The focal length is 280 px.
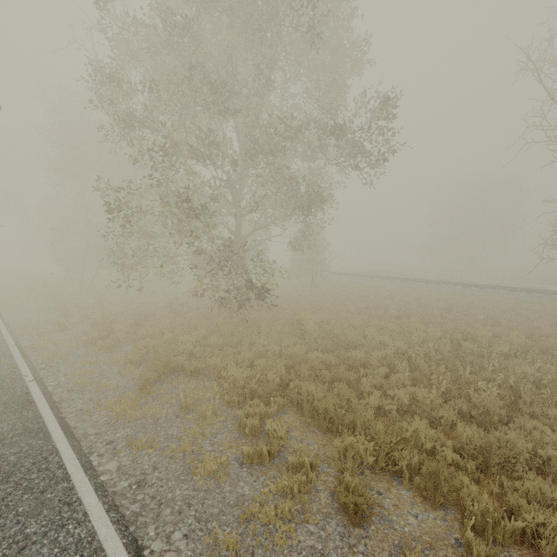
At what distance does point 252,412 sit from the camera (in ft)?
19.2

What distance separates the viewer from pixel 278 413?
6.28 meters

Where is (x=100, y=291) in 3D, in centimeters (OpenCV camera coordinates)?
(-1233, 87, 1930)

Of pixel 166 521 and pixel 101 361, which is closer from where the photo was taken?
pixel 166 521

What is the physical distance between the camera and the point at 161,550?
3348 mm

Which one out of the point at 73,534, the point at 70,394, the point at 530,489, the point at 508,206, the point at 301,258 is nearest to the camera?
the point at 73,534

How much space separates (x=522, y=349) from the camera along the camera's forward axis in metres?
9.61

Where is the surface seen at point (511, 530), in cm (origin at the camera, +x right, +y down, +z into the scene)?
(299, 324, 358)

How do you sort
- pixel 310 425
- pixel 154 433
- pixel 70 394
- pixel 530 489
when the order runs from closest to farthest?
pixel 530 489, pixel 154 433, pixel 310 425, pixel 70 394

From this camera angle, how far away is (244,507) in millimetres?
3963

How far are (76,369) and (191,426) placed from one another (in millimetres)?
4725

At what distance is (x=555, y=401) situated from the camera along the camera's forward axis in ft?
20.9

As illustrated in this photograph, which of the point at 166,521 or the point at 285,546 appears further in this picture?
the point at 166,521

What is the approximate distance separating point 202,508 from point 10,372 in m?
6.97

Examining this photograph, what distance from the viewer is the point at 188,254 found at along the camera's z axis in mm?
12602

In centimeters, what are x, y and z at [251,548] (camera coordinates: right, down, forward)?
(-34, 333, 343)

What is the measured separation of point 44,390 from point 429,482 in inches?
328

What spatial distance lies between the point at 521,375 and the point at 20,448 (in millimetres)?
11281

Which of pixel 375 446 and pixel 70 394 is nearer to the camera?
pixel 375 446

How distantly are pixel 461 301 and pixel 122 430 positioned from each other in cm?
1935

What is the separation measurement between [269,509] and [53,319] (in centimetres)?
1328
